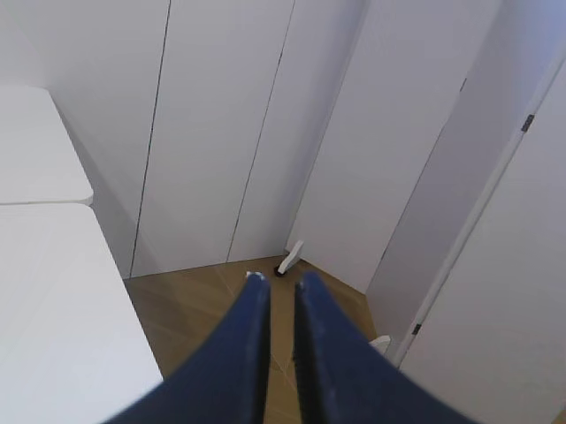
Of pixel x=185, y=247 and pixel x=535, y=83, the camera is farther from pixel x=185, y=247.
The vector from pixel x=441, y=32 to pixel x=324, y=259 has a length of 94 centimetres.
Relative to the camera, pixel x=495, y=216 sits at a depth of 112 centimetres.
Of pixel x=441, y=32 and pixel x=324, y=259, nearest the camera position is pixel x=441, y=32.
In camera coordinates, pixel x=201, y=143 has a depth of 144 centimetres.
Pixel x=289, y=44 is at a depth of 141 centimetres.
